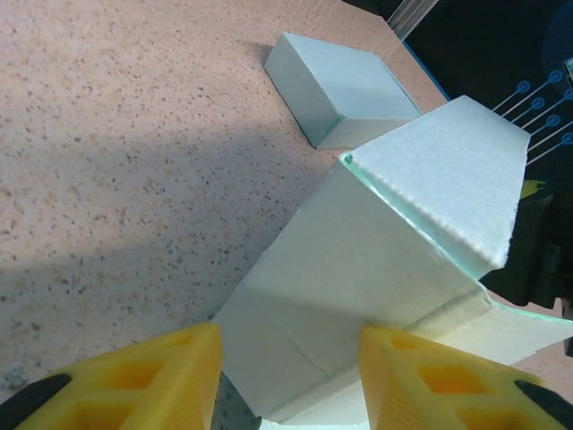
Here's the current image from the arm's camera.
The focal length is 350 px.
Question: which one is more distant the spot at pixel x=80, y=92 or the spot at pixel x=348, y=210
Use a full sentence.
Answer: Ranking the spot at pixel x=80, y=92 and the spot at pixel x=348, y=210 by depth, the farther comes out as the spot at pixel x=80, y=92.

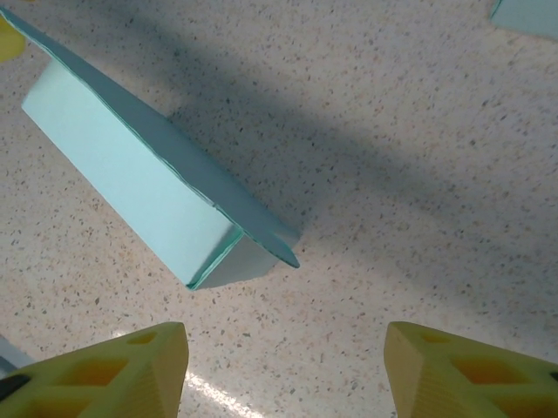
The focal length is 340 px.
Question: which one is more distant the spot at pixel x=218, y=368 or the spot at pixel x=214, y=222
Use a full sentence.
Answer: Ranking the spot at pixel x=218, y=368 and the spot at pixel x=214, y=222 by depth, the farther comes out as the spot at pixel x=218, y=368.

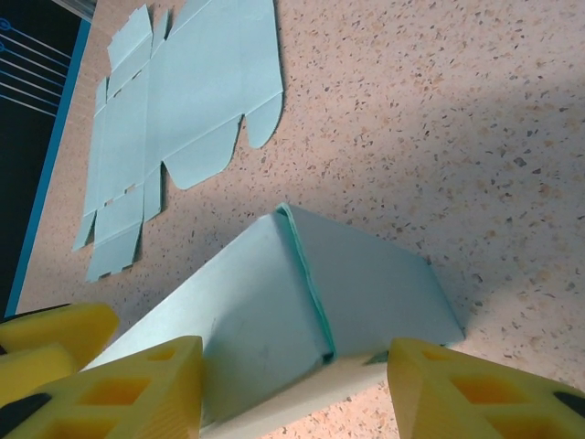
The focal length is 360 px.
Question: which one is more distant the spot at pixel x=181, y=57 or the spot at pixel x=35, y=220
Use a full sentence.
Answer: Ranking the spot at pixel x=181, y=57 and the spot at pixel x=35, y=220 by depth, the farther comes out as the spot at pixel x=35, y=220.

